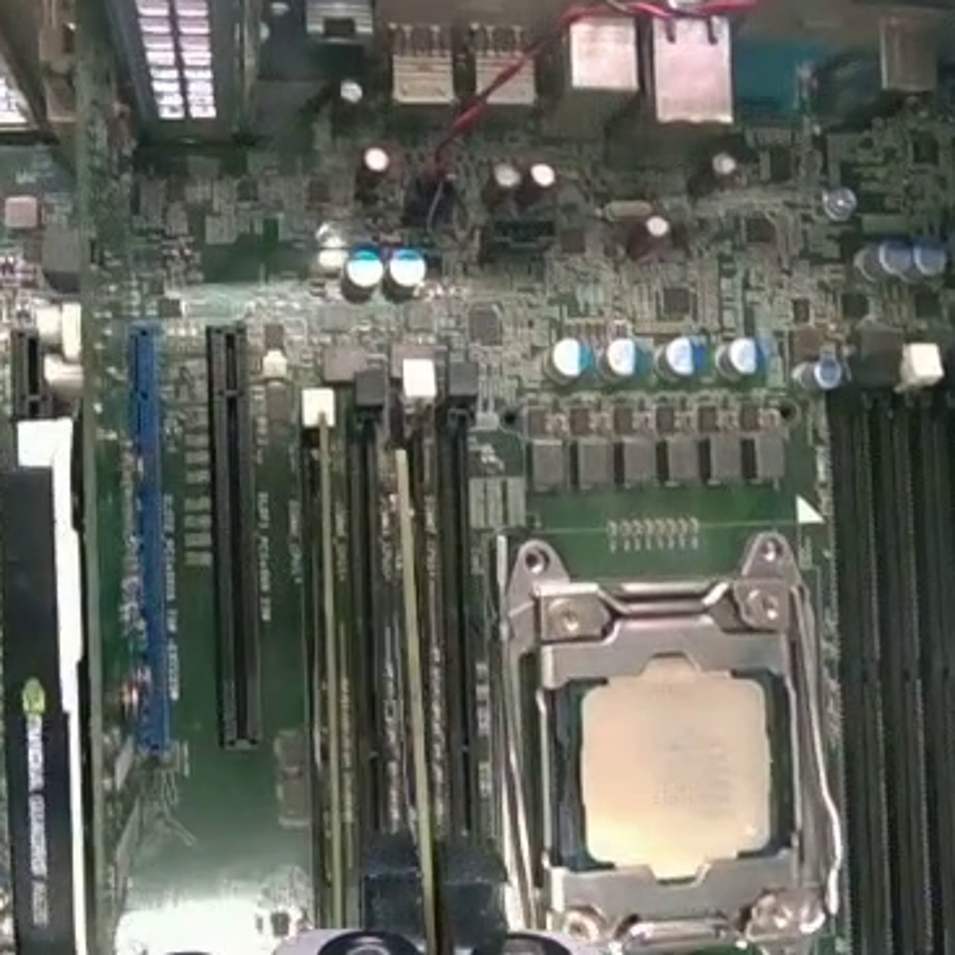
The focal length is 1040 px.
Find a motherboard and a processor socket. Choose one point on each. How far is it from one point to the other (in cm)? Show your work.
Motherboard: at (214, 550), depth ≈ 22.3 cm
Processor socket: at (683, 810), depth ≈ 22.8 cm
Difference across the image ≈ 11.8 cm
Depth difference = 22.8 - 22.3 = 0.5 cm
Distance = √(difference across the image² + depth difference²) = √(11.8² + 0.5²) = 11.8 cm
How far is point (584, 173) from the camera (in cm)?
23.8
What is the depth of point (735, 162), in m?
0.23
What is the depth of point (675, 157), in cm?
23.2
